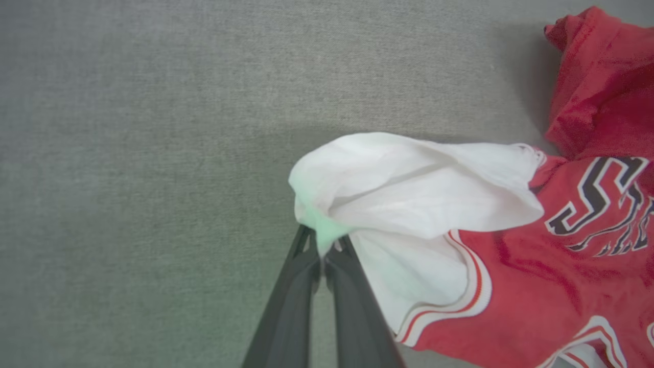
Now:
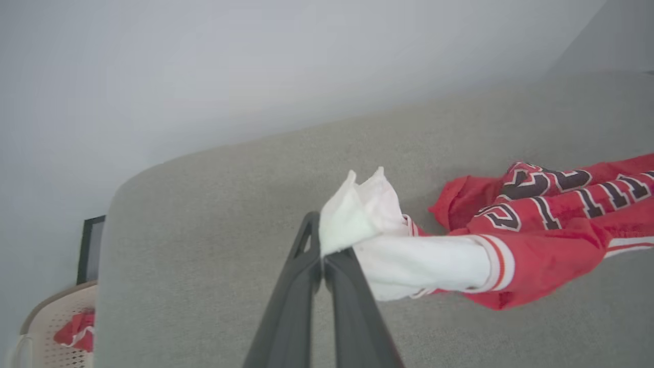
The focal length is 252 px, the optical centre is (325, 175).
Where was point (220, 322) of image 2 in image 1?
[79, 147]
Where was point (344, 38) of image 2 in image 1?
out of view
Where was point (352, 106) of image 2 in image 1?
out of view
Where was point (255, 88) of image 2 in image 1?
out of view
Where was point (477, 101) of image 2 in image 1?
out of view
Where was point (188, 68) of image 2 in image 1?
out of view
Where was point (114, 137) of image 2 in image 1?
out of view
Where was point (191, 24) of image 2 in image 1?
out of view
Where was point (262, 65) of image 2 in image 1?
out of view
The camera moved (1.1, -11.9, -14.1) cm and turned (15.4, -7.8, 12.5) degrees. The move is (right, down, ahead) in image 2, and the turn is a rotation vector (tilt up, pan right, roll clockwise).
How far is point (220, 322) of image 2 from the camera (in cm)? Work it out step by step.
Match in image 1: (79, 147)
Lens distortion: too large to triangulate
Depth by eye ≈ 28.1 cm
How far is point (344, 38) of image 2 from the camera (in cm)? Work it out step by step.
Match in image 1: out of view, so can't triangulate
Depth by eye ≈ 42.2 cm
